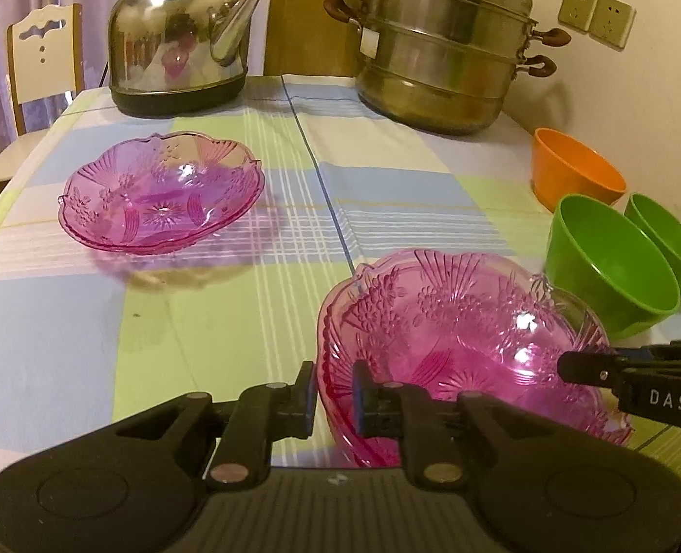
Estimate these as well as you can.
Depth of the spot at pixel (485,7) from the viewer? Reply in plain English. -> It's roughly 0.359 meters from the lens.
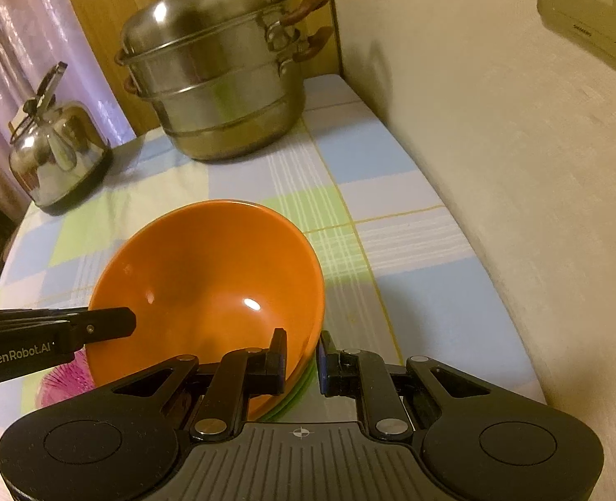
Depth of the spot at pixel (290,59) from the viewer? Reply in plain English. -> It's roughly 0.384 meters from the lens.
